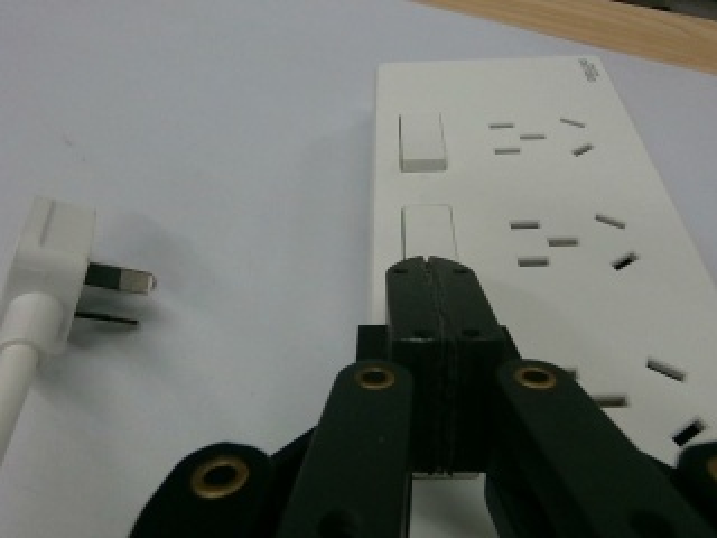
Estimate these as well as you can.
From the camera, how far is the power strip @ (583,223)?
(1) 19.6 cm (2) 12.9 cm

(2) 12.9 cm

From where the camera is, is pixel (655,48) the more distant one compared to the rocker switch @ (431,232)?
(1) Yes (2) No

(1) Yes

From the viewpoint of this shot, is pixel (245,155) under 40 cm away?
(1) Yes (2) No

(1) Yes

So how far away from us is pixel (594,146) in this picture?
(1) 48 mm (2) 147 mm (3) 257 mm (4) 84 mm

(2) 147 mm

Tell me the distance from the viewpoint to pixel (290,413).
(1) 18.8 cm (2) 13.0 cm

(2) 13.0 cm

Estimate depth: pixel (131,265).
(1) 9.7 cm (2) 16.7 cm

(2) 16.7 cm

